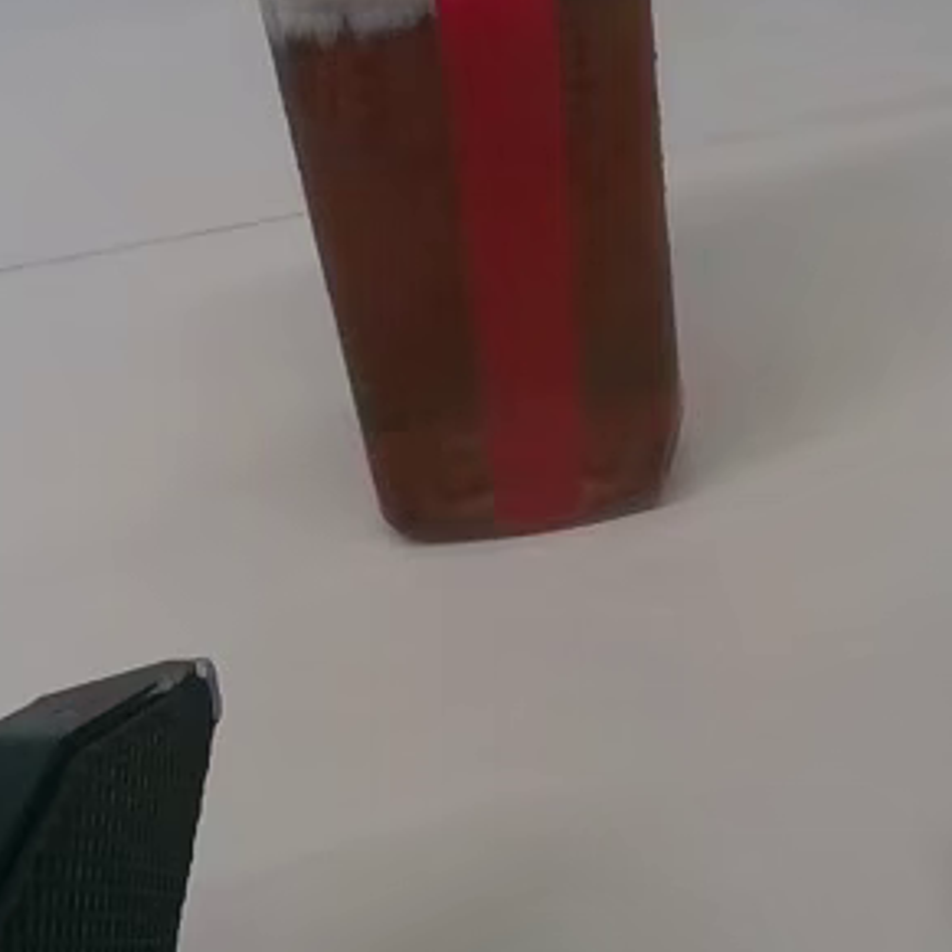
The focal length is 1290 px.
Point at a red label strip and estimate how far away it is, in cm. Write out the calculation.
Position in the image: (521, 341)
Opposite edges: (455, 169), (565, 155)
Size in the image = sqrt((565 - 455)^2 + (169 - 155)^2) = 111 px
Actual size: about 1.3 cm
Depth = focal length * actual size / size in the image = 1290 * 1.3 / 111 = 15.1 cm
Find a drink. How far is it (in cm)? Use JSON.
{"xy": [368, 106], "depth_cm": 14.5}
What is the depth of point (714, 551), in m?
0.170
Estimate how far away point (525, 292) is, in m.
0.159
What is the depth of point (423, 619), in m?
0.166
